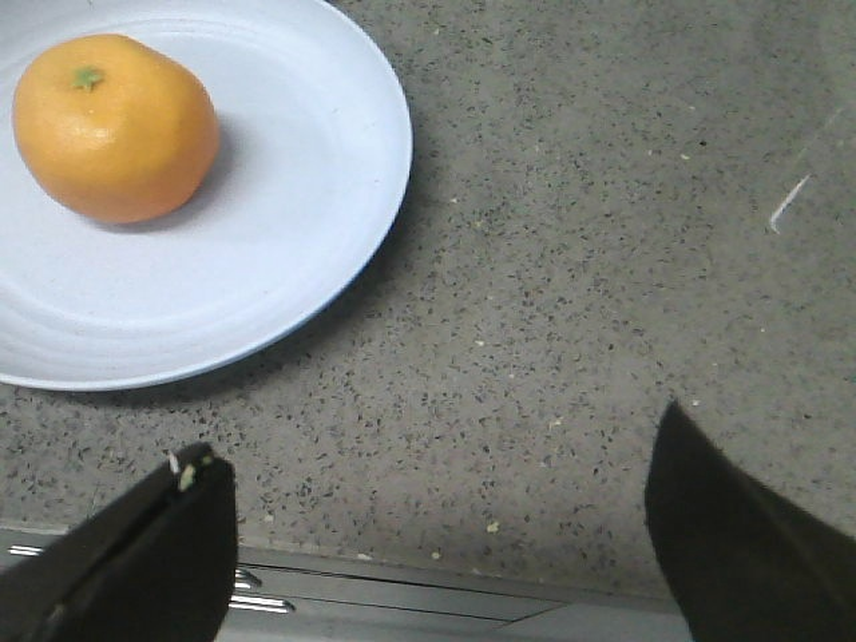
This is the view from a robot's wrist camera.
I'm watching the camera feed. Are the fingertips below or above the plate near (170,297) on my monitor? In the photo, the fingertips are below the plate near (170,297).
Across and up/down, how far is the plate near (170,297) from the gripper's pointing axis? Go 0.108 metres left and 0.022 metres down.
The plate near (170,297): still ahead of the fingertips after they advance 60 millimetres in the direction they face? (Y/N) Y.
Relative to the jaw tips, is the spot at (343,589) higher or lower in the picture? The spot at (343,589) is lower in the picture.
